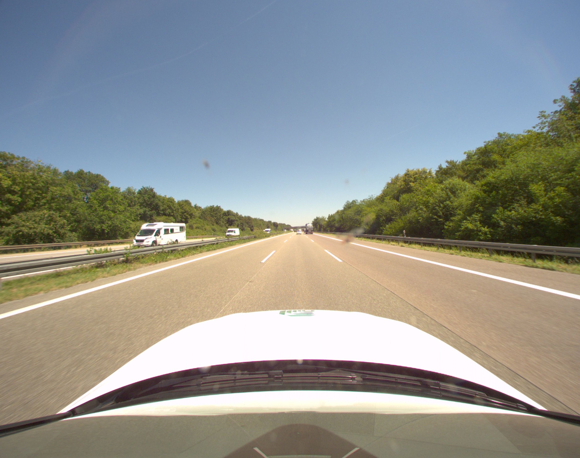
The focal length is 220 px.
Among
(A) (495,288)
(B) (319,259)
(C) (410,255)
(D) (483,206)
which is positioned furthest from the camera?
(D) (483,206)

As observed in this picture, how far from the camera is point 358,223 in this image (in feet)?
173

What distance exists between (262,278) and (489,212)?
18260mm

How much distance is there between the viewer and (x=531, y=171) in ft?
50.3

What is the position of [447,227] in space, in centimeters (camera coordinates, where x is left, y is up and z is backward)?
(-1430, -2, -2028)

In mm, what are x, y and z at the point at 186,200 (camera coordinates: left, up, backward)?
(38489, 9787, -77531)

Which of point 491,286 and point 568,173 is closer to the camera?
point 491,286

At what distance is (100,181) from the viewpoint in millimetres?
47014

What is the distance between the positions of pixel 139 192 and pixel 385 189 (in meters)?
60.0

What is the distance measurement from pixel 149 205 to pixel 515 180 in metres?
66.5

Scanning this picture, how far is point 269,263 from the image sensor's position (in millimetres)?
9974

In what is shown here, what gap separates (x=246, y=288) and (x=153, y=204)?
60268 millimetres

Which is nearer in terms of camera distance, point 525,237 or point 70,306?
point 70,306

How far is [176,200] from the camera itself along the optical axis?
70.1 m

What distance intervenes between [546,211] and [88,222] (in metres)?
53.0

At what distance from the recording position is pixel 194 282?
666 cm

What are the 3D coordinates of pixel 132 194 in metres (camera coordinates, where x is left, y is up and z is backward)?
(38.64, 7.84, -51.93)

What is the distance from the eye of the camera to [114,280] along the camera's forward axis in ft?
22.6

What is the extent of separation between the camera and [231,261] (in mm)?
11136

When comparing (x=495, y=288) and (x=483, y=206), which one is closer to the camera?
(x=495, y=288)

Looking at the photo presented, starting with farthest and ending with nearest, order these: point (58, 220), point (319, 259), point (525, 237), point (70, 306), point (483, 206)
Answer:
point (58, 220)
point (483, 206)
point (525, 237)
point (319, 259)
point (70, 306)

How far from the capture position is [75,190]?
40595mm

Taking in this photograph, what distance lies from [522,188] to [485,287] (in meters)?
16.6
